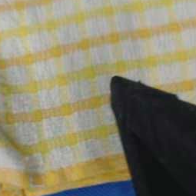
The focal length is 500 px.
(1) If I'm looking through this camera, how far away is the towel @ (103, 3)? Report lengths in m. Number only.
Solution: 0.230
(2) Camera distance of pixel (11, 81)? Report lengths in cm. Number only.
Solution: 22.4
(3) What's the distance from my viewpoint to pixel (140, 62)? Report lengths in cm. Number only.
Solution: 22.3
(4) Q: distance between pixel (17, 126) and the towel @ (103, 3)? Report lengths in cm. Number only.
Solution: 6.9
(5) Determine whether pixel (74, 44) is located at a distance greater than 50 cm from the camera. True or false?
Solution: False
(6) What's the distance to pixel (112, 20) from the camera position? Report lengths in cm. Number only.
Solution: 22.8
